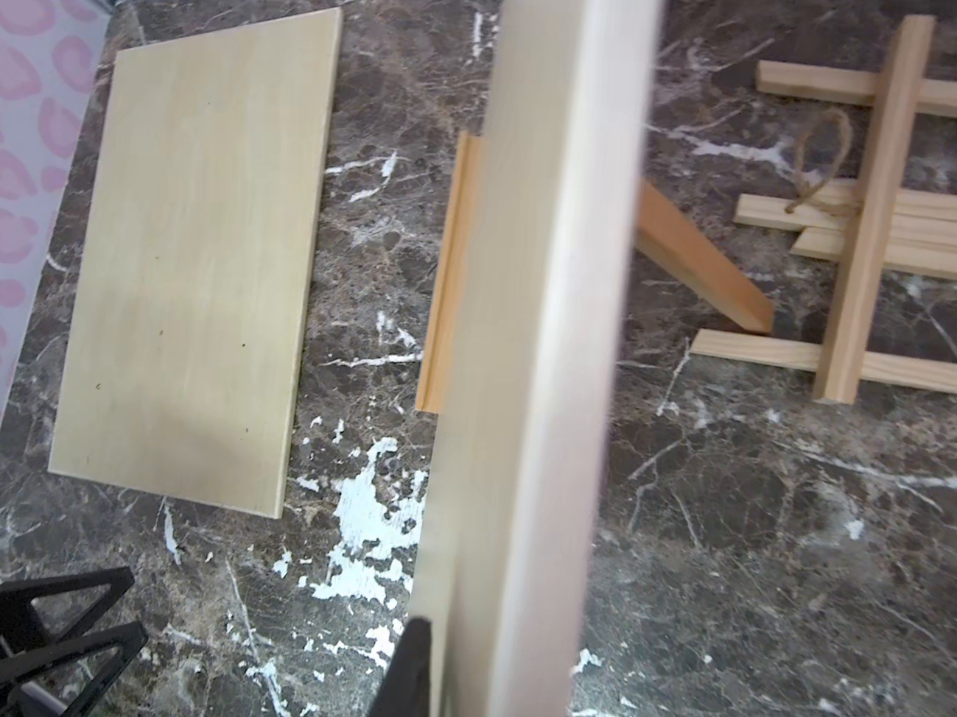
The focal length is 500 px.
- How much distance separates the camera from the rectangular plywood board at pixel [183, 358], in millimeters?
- 483mm
